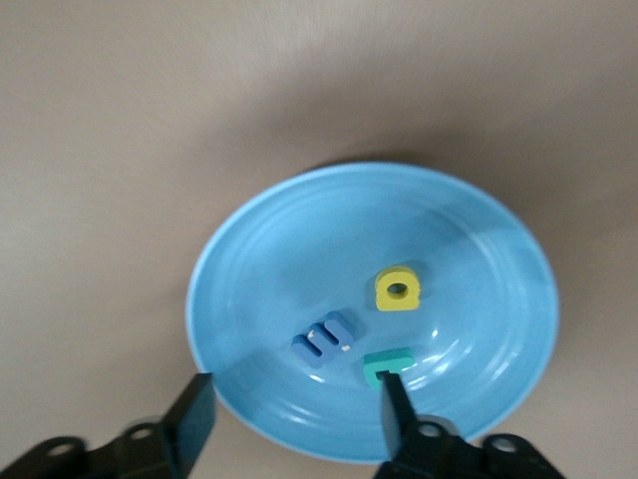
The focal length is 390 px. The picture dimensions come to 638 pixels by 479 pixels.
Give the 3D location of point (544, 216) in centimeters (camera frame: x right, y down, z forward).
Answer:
(11.8, -1.5, 20.3)

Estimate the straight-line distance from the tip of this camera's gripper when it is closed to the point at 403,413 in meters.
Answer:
0.056

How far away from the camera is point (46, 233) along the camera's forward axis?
226 mm

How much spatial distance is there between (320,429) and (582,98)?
0.239m

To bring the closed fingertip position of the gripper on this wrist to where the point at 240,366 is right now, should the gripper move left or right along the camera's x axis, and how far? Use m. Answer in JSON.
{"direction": "left", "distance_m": 0.040}

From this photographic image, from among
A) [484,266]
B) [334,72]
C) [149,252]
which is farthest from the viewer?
[149,252]

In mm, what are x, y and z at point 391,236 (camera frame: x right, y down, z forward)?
(37, -4, 207)

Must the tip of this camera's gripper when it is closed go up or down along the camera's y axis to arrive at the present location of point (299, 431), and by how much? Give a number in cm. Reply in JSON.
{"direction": "down", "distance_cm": 6.1}

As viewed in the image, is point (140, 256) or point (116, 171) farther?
point (140, 256)

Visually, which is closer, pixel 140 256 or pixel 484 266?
pixel 484 266

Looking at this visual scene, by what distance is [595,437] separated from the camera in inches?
10.43

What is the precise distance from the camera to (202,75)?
7.29 inches

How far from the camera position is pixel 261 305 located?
9.01 inches

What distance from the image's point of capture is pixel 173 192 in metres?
0.211

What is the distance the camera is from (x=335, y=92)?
0.184 meters

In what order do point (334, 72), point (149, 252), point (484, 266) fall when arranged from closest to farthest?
point (334, 72)
point (484, 266)
point (149, 252)

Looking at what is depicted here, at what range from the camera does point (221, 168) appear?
20.3 centimetres

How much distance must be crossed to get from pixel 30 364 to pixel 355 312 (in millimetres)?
234

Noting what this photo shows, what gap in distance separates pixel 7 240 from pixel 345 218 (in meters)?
0.203

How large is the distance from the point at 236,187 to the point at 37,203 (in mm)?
117

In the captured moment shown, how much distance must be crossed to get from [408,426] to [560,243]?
0.150m

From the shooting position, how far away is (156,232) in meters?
0.221

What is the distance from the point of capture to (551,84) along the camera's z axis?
0.177 metres

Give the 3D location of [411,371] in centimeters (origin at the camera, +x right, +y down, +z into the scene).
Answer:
(5.6, 8.0, 24.2)

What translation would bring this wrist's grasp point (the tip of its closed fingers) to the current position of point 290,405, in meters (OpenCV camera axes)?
(-0.010, 0.043, 0.087)

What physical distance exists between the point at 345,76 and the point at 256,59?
0.042 m
